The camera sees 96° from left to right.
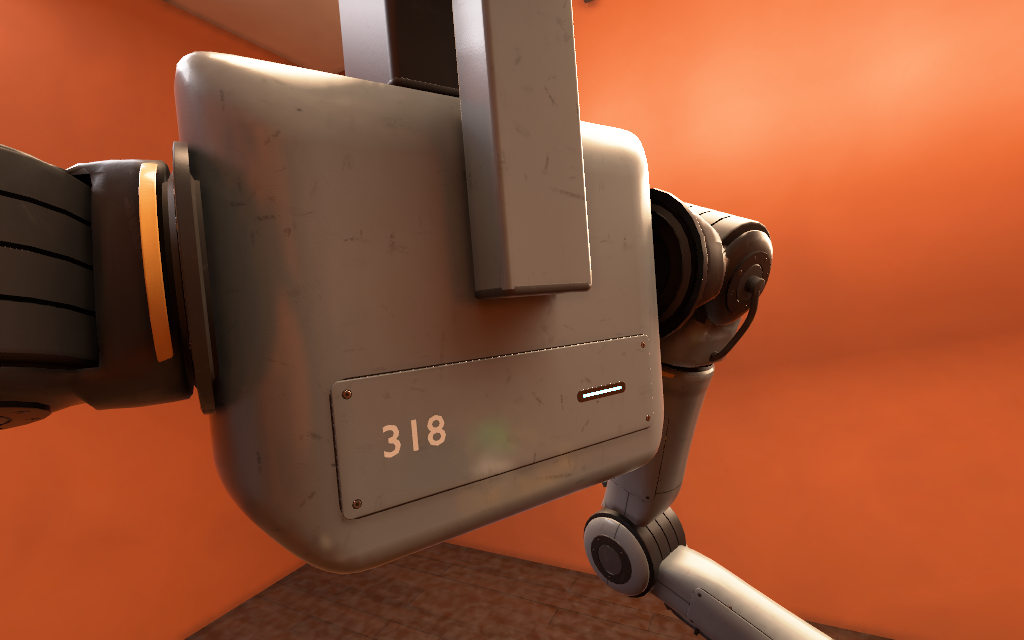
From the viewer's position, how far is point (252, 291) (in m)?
0.215

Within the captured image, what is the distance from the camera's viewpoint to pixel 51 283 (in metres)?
0.178

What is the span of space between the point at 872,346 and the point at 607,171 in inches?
61.70

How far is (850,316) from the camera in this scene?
1.474m

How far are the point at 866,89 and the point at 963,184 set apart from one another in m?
0.391

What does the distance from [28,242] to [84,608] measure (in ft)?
6.682

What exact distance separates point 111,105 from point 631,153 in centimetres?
208.4

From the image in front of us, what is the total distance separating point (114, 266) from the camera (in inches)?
7.61

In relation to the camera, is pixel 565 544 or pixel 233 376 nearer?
pixel 233 376

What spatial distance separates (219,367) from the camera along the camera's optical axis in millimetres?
223

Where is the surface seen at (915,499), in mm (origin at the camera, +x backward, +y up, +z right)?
(-1430, -556, 1250)

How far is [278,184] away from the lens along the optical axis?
21.4 cm

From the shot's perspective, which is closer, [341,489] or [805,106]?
[341,489]

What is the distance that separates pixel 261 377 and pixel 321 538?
0.269 ft

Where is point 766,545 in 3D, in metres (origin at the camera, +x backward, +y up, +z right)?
(-1.634, -0.798, 0.901)

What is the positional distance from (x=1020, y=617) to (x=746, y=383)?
37.49 inches

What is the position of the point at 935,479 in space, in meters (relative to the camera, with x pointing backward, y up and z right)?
(-1.404, -0.485, 1.288)

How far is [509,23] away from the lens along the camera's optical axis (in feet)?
0.776

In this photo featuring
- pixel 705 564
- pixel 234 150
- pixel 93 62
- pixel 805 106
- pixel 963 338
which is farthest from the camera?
pixel 93 62

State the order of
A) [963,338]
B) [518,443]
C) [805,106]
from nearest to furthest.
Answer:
[518,443]
[963,338]
[805,106]

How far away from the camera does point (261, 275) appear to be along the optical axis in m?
0.214

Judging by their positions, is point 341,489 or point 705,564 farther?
point 705,564

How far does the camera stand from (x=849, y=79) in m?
1.433
